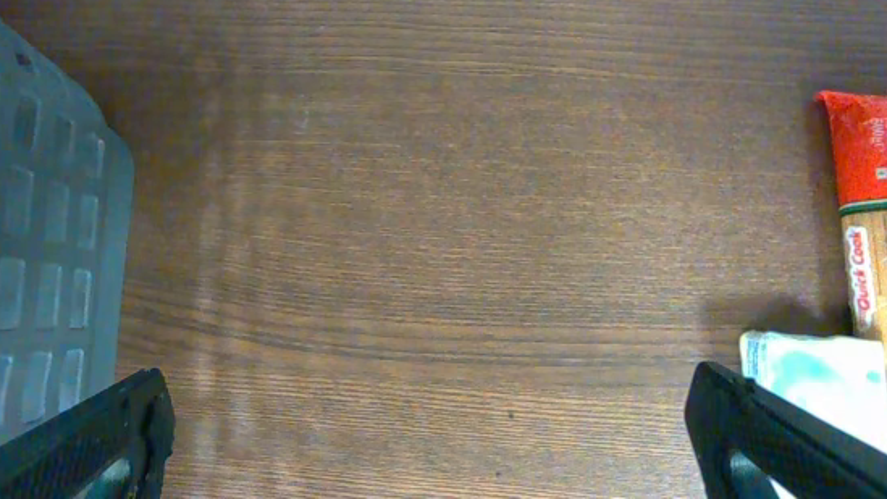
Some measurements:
The TCP must translate sideways to align with the grey basket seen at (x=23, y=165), by 7 inches left.
For the fingertips to be even with the grey basket, the arm must advance 5 inches.
